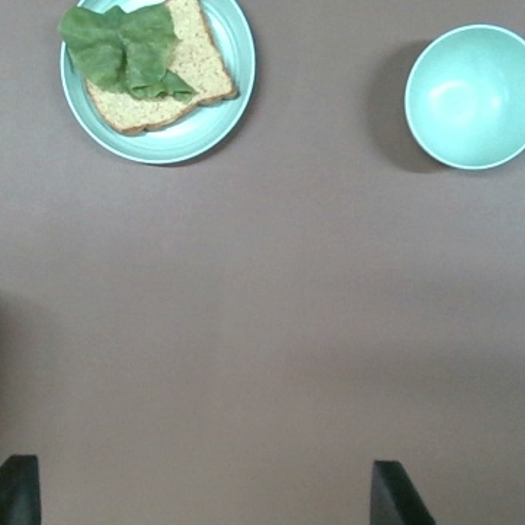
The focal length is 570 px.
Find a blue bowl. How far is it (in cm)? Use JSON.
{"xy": [477, 82], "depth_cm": 57.3}
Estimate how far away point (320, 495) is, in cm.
64.5
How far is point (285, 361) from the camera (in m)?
0.628
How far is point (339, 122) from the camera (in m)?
0.596
